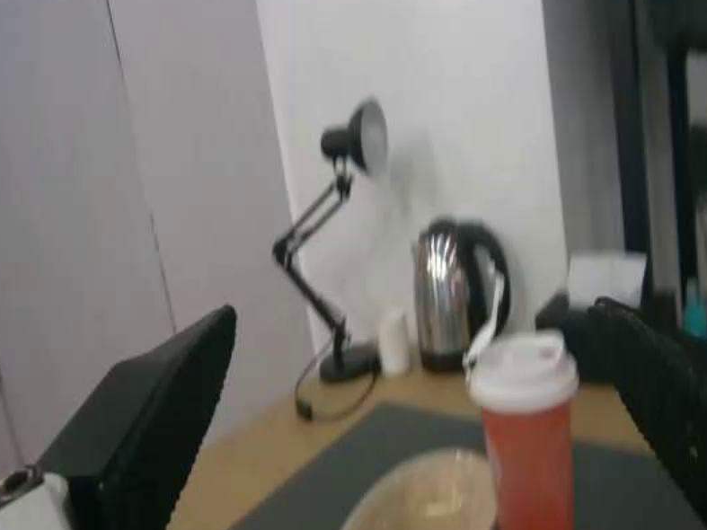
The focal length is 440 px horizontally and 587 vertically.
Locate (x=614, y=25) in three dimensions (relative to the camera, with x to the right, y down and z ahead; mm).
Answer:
(489, -337, 791)

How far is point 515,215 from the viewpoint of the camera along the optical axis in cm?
88.4

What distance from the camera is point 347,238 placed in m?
1.25

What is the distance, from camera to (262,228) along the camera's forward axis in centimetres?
138.7

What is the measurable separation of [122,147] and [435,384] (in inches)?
37.59

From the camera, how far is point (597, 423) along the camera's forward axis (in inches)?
24.74

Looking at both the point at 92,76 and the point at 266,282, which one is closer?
the point at 92,76

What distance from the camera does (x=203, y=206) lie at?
1.31 meters

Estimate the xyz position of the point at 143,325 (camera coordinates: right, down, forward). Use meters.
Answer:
(-0.582, 0.127, 1.243)

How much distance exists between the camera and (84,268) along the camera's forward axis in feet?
3.86

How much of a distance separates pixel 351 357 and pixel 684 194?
1.01m

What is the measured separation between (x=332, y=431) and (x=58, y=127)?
93.2 cm

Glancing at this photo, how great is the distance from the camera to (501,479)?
0.36m

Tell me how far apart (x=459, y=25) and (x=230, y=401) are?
1014mm

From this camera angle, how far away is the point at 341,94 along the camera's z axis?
3.794ft

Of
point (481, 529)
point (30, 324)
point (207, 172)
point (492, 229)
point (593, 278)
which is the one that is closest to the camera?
point (481, 529)

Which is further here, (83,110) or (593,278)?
(83,110)

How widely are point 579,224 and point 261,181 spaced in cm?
92.0

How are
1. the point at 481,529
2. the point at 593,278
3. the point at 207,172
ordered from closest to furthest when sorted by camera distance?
the point at 481,529
the point at 593,278
the point at 207,172

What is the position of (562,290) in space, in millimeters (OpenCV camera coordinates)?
(415, 38, 840)

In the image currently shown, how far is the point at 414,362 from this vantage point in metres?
0.98

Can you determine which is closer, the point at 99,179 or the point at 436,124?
the point at 436,124

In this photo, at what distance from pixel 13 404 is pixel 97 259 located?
12.67 inches
